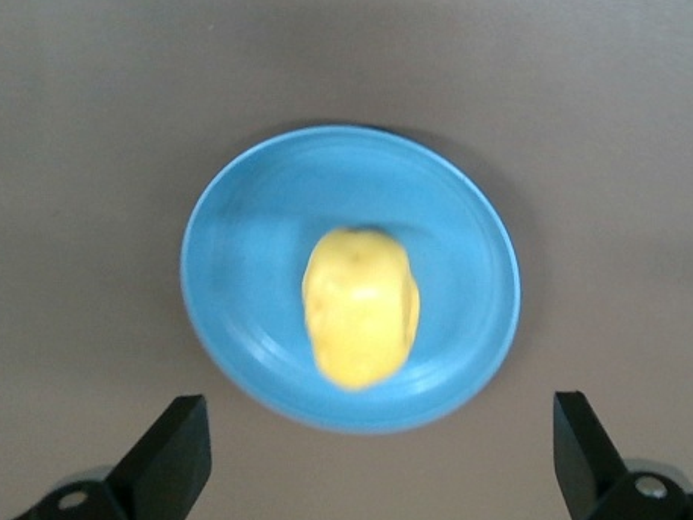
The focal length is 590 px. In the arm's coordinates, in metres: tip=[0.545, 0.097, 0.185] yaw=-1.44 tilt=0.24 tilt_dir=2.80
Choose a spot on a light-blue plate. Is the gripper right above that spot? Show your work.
Light-blue plate: at (234, 284)
Spot straight below the gripper: (432, 197)
Error right in the picture ~ -0.124 m
Error up in the picture ~ -0.060 m
Picture right, in the arm's axes = (cos(yaw), sin(yaw)) = (cos(-1.44), sin(-1.44)) = (0.130, -0.991)
Picture up, in the arm's axes = (-sin(yaw), cos(yaw)) = (0.991, 0.130)
Move = error right * picture right + error up * picture up = -0.124 * (0.130, -0.991) + (-0.060) * (0.991, 0.130) = (-0.076, 0.115) m
New position = tip + move = (0.545, 0.097) + (-0.076, 0.115) = (0.469, 0.212) m
Length of the move = sqrt((-0.076)**2 + 0.115**2) = 0.138 m
Lined up (within 0.02 m)? 0.138 >= 0.02, so no
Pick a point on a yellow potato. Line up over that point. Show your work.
Yellow potato: at (363, 306)
Spot straight below the gripper: (432, 197)
Error right in the picture ~ -0.033 m
Error up in the picture ~ -0.046 m
Picture right, in the arm's axes = (cos(yaw), sin(yaw)) = (cos(-1.44), sin(-1.44)) = (0.130, -0.991)
Picture up, in the arm's axes = (-sin(yaw), cos(yaw)) = (0.991, 0.130)
Move = error right * picture right + error up * picture up = -0.033 * (0.130, -0.991) + (-0.046) * (0.991, 0.130) = (-0.050, 0.027) m
New position = tip + move = (0.545, 0.097) + (-0.050, 0.027) = (0.495, 0.124) m
Length of the move = sqrt((-0.050)**2 + 0.027**2) = 0.057 m
Already lined up (within 0.02 m)? 0.057 >= 0.02, so no
